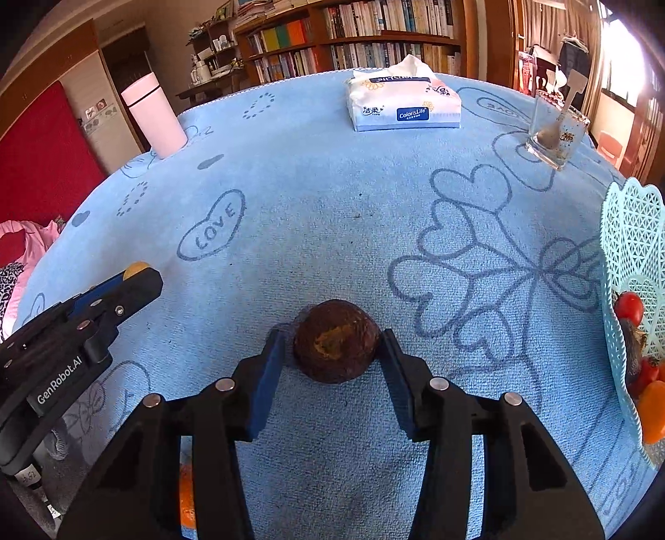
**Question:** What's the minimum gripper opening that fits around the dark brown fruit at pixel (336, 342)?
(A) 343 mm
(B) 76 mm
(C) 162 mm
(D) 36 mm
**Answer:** D

